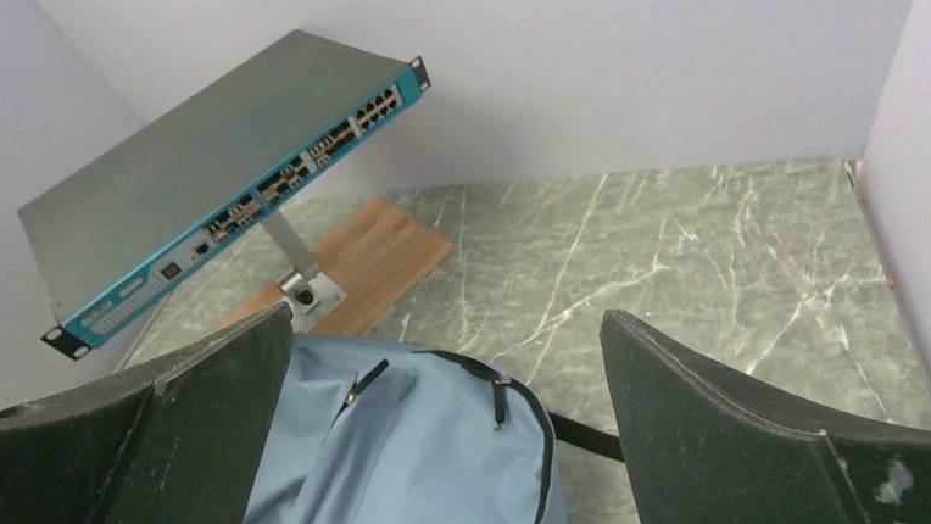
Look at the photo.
Q: Figure out the distance from the fingertips to the backpack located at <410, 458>.
A: That's about 0.420 m.
Q: In the approach direction, what's the distance between the fingertips and the black zipper located at <474, 367>?
A: Close to 0.188 m.
Q: How far is the black zipper located at <474, 367> displaced sideways from the gripper fingers?
A: Probably 0.016 m right.
